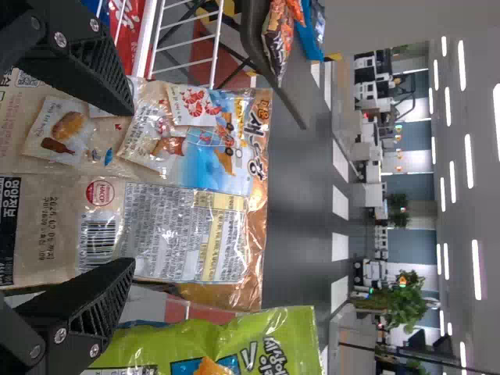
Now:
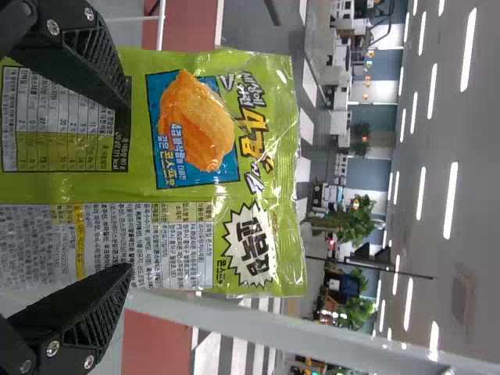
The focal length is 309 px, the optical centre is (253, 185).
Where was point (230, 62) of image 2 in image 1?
[252, 330]
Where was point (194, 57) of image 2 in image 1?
[216, 339]
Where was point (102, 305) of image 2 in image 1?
on the gripper
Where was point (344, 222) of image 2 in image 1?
[391, 302]
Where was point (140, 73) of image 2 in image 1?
[165, 362]
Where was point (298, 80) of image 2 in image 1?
[327, 161]
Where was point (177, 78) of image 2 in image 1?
[200, 367]
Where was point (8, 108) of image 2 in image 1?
out of view
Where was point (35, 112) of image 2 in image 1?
out of view
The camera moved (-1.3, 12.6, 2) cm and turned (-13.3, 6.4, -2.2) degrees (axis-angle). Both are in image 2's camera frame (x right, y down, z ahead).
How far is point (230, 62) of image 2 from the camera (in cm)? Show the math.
Match in image 1: (252, 330)
Lens distortion: small
Without the rotation = (252, 330) rotated by (13.3, -6.4, 2.2) degrees = (215, 250)
Parallax in y = 250 − 62 = 188 px
Pixels from centre = 250 − 185 = 65 px
Depth = (focal length × move down − pixels from centre × move ahead) / parallax = (309 × 12.6 − 65 × 2) / 188 = (3893.4 − 130) / 188 = 3763.4 / 188 = 20.0 cm
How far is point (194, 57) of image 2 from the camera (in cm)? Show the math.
Match in image 1: (216, 339)
Lens distortion: small
Without the rotation = (216, 339) rotated by (13.3, -6.4, 2.2) degrees = (180, 257)
Parallax in y = 257 − 57 = 200 px
Pixels from centre = 257 − 185 = 72 px
Depth = (focal length × move down − pixels from centre × move ahead) / parallax = (309 × 12.6 − 72 × 2) / 200 = (3893.4 − 144) / 200 = 3749.4 / 200 = 18.7 cm
